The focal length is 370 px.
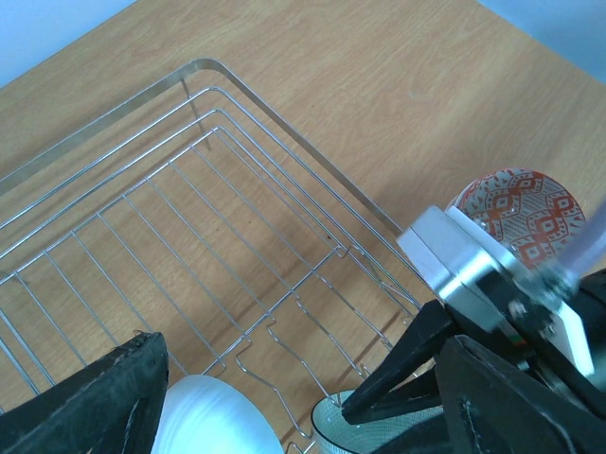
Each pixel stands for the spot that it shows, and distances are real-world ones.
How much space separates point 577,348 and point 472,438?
0.336 ft

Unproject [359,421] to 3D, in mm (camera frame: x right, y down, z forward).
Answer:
(33, 109, 203)

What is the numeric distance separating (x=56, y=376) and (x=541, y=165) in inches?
23.25

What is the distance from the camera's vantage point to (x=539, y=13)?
556 millimetres

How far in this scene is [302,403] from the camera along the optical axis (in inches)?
13.91

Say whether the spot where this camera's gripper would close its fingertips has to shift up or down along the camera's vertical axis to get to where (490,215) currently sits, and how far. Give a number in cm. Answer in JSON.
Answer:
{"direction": "up", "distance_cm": 4.3}

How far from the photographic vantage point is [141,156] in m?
0.425

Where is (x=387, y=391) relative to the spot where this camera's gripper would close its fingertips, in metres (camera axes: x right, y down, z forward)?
(0.046, 0.055, 0.101)

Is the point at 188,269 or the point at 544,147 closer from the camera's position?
the point at 188,269

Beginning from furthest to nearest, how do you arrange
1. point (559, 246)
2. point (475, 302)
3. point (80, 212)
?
point (80, 212) → point (559, 246) → point (475, 302)

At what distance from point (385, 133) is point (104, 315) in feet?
1.235

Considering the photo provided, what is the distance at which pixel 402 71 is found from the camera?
0.498 m

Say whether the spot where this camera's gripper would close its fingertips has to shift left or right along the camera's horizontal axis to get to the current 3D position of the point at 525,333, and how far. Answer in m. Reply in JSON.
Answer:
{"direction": "right", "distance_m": 0.091}

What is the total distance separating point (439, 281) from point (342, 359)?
0.265 m

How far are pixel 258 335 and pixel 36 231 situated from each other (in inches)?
10.14

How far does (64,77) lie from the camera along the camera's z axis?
453mm

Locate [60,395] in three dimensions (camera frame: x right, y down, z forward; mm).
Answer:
(-40, 28, 61)

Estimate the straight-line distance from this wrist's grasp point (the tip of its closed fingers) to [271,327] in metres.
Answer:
0.289

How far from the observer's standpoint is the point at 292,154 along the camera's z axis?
0.437m

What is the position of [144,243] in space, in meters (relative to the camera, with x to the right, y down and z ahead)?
(-0.165, 0.021, 0.393)

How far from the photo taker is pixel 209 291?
38.1 centimetres

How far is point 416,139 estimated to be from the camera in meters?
0.464

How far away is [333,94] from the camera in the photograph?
476mm

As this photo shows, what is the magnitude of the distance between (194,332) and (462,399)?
1.069 ft

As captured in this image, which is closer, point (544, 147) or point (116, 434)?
point (116, 434)

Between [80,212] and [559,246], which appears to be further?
[80,212]

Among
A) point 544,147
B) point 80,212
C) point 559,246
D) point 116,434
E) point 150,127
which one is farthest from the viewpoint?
point 544,147
